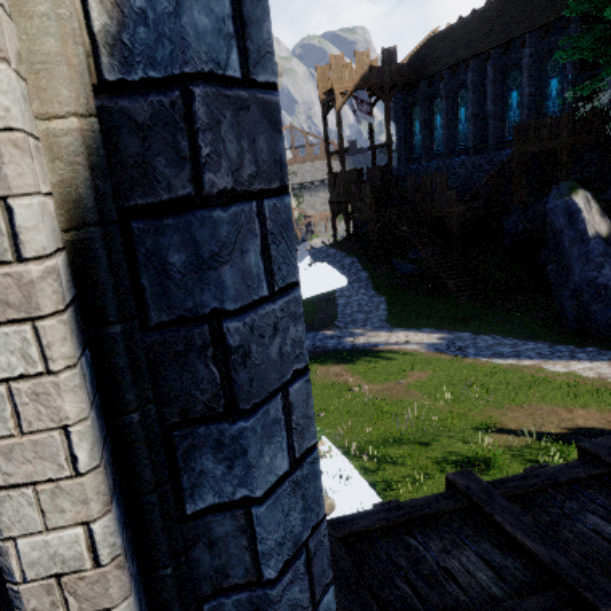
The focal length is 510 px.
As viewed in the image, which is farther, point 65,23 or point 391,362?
point 391,362

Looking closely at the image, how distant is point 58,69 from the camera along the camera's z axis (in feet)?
2.90

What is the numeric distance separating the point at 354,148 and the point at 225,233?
7875 cm

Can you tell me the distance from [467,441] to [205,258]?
15.6 meters

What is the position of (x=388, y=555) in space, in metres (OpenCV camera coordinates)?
(0.42, 1.33, 2.75)

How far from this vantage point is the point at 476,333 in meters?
25.7

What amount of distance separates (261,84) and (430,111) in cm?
4339

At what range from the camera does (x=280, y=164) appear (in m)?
1.32

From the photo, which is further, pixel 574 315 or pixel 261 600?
pixel 574 315

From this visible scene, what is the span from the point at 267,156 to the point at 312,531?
41.9 inches

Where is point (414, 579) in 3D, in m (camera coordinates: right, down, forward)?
(0.52, 1.36, 2.57)

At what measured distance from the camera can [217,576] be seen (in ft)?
4.17

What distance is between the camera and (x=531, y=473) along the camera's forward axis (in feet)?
11.0

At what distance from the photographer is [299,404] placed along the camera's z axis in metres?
1.43

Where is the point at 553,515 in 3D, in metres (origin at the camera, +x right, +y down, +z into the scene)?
(1.34, 1.16, 3.00)

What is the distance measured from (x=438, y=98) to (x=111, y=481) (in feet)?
142

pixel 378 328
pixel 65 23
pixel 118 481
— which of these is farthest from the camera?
pixel 378 328

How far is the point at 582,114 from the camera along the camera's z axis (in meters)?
26.1

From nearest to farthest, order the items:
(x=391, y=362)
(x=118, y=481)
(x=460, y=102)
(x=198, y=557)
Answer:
(x=118, y=481)
(x=198, y=557)
(x=391, y=362)
(x=460, y=102)

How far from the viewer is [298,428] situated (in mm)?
1422

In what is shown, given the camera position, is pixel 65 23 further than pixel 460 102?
No

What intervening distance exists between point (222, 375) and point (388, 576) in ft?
6.40

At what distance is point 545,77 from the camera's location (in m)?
31.0
